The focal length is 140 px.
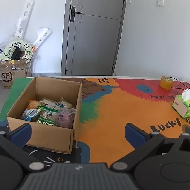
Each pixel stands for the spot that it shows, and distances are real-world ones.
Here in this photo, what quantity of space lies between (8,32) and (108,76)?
5.402 ft

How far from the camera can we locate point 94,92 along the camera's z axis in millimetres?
597

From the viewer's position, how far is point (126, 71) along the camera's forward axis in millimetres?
1969

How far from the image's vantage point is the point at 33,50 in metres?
1.53

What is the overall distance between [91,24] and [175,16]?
118.9 cm

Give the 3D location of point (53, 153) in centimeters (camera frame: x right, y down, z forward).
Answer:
(-9.9, 14.6, 32.1)

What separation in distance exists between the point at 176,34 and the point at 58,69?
5.407 ft

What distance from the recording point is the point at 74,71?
2.17m

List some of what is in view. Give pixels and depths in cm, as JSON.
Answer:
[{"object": "worktop", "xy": [118, 115], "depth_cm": 49.1}, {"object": "snacks", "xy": [49, 114], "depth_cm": 32.9}, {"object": "open cardboard box", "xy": [59, 89], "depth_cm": 44.4}]

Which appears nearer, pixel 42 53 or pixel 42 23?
pixel 42 23

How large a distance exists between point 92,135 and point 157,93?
45.6cm

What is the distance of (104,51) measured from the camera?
2.13 meters

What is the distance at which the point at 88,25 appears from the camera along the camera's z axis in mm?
1837

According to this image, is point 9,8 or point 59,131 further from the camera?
point 9,8

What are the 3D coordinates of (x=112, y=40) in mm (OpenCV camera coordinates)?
(273, -833, 2054)

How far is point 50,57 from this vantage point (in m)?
1.93

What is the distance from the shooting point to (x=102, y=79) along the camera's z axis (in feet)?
2.35

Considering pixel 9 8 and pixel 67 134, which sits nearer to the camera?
pixel 67 134
